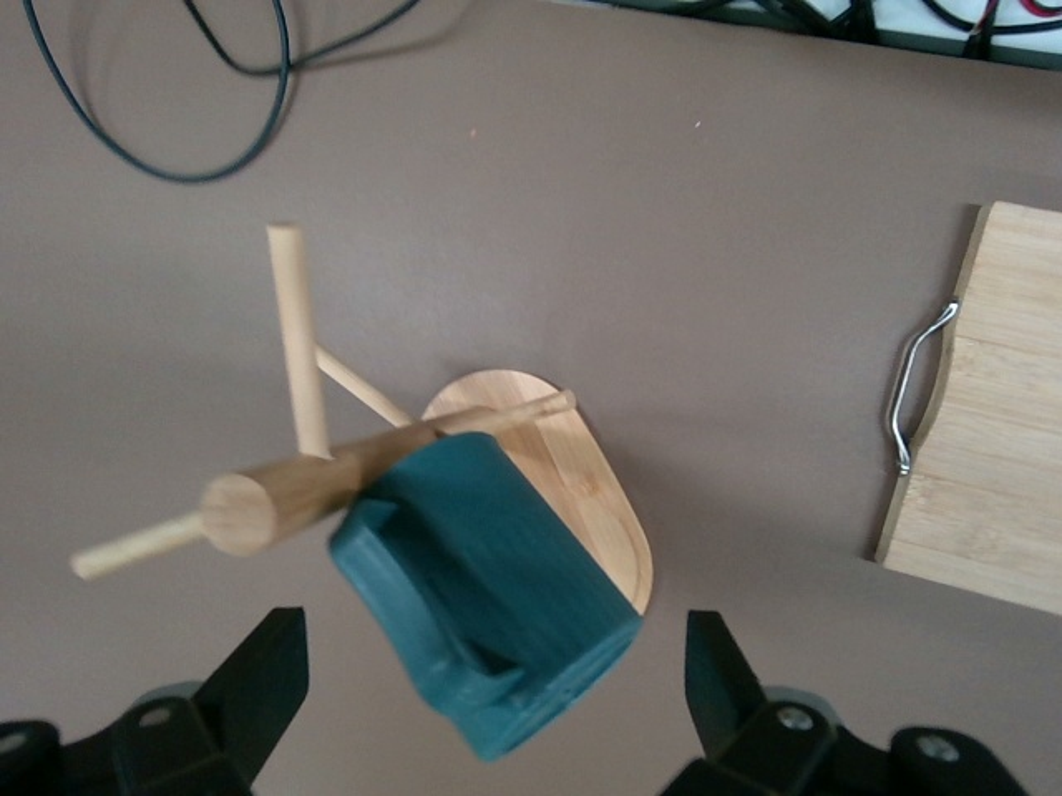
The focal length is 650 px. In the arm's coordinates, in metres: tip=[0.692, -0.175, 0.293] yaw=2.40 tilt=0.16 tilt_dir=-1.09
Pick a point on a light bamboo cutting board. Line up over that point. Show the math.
Light bamboo cutting board: pixel (974, 513)
Going straight down, the gripper lands at: (527, 589)
Offset right in the picture ≈ 0.246 m
Offset up in the picture ≈ -0.020 m, ignoring height (the point only appears above the landing spot because of the viewpoint)
Picture right, in the arm's axes = (cos(yaw), sin(yaw)) = (cos(2.40), sin(2.40)) = (-0.737, 0.675)
Picture up, in the arm's axes = (-sin(yaw), cos(yaw)) = (-0.675, -0.737)
Move = offset right · picture right + offset up · picture up = 0.246 · (-0.737, 0.675) + (-0.020) · (-0.675, -0.737) = (-0.168, 0.181) m
Goal = tip + move = (0.692, -0.175) + (-0.168, 0.181) = (0.524, 0.006) m
Length of the move = √((-0.168)² + 0.181²) = 0.247 m
Lined up before moving (within 0.02 m)? 0.247 ≥ 0.02, so no
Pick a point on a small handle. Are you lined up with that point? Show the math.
Small handle: pixel (949, 314)
Going straight down, the gripper lands at: (527, 589)
Offset right in the picture ≈ 0.233 m
Offset up in the picture ≈ 0.106 m
Picture right, in the arm's axes = (cos(yaw), sin(yaw)) = (cos(2.40), sin(2.40)) = (-0.737, 0.675)
Picture up, in the arm's axes = (-sin(yaw), cos(yaw)) = (-0.675, -0.737)
Move = offset right · picture right + offset up · picture up = 0.233 · (-0.737, 0.675) + 0.106 · (-0.675, -0.737) = (-0.243, 0.079) m
Goal = tip + move = (0.692, -0.175) + (-0.243, 0.079) = (0.449, -0.096) m
Length of the move = √((-0.243)² + 0.079²) = 0.256 m
Lined up (within 0.02 m)? 0.256 ≥ 0.02, so no
